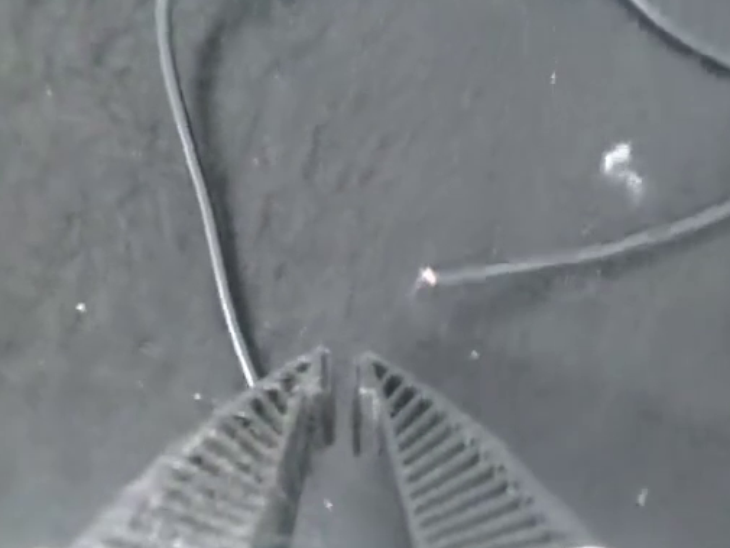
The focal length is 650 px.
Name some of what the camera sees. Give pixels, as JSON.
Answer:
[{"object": "black cable", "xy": [198, 185]}]

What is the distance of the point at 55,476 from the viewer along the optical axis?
0.466ft

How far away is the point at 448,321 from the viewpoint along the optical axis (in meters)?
0.145

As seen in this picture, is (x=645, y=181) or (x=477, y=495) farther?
(x=645, y=181)

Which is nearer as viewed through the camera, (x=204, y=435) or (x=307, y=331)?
(x=204, y=435)

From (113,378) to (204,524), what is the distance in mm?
70

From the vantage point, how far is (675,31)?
0.515 feet

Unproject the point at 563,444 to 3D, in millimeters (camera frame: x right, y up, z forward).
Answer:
(42, -37, 139)

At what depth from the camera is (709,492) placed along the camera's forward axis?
0.136 meters

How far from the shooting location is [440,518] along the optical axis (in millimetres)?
88

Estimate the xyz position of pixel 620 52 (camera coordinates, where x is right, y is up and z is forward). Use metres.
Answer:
(0.062, 0.053, 0.157)

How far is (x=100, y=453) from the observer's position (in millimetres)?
143

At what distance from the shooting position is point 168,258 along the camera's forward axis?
0.491ft

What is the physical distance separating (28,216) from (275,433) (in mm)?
88

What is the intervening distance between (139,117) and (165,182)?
0.057ft

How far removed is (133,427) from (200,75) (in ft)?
0.269

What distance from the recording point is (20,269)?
0.150 metres
